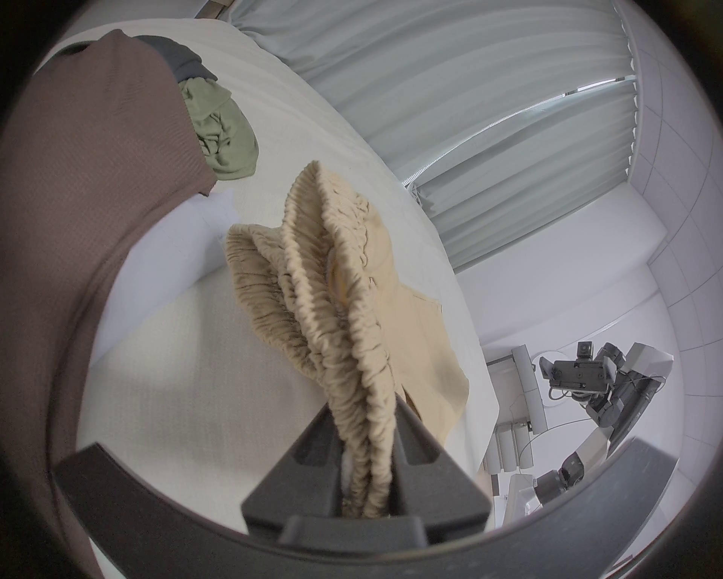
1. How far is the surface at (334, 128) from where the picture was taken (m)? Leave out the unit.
0.524
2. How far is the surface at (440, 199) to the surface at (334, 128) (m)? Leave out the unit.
1.081
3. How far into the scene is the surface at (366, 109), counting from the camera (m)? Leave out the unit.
0.802
